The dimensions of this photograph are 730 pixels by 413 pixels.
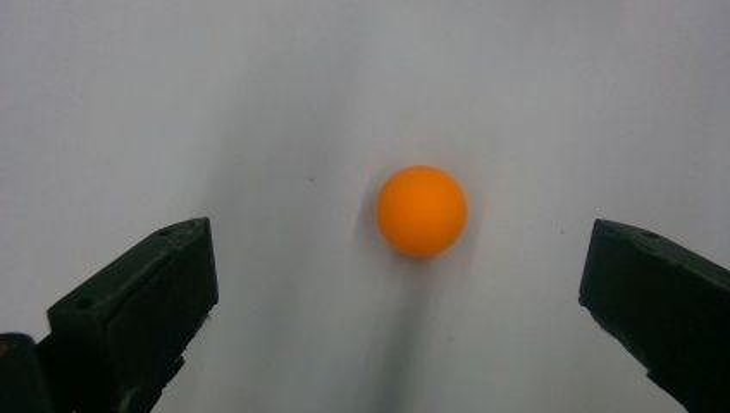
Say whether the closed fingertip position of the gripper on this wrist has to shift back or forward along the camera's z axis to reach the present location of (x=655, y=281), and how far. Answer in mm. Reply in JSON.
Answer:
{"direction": "back", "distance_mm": 44}

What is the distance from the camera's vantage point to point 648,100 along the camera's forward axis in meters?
0.183

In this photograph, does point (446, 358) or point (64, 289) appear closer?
point (446, 358)

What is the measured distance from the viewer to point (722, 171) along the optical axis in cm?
17.3

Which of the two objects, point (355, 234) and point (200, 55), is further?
point (200, 55)

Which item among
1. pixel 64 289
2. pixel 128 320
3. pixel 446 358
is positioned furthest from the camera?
pixel 64 289

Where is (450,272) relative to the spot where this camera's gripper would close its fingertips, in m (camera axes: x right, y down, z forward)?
(0.032, 0.025, 0.071)

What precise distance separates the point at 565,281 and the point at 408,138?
103mm

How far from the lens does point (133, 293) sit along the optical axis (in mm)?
61

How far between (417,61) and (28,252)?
0.251 metres

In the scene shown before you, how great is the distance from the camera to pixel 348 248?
19.3 cm

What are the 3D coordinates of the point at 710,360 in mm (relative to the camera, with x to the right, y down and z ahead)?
(56, 25, 60)

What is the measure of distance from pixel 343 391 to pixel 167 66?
211 millimetres

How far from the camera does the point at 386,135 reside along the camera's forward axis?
0.199 meters

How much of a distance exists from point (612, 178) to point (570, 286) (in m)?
0.057

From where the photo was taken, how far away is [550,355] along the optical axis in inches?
6.79

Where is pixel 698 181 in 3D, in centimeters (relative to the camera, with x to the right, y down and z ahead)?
(15.6, -1.2, 17.4)

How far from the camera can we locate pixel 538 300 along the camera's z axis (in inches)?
6.95

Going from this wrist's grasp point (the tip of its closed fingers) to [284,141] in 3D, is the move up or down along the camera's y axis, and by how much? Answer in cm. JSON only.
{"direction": "up", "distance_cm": 4.3}

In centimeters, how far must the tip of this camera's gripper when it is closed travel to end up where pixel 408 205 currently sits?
4.3

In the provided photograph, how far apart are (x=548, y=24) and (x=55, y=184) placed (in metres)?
0.296

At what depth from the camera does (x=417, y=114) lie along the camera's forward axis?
7.82 inches

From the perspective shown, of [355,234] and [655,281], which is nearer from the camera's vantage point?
[655,281]

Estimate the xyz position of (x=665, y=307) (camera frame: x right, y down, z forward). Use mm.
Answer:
(55, 18, 67)

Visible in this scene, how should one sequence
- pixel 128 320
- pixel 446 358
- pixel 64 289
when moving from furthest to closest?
pixel 64 289, pixel 446 358, pixel 128 320

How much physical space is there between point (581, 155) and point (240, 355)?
199 mm

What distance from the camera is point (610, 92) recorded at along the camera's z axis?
18.6 centimetres
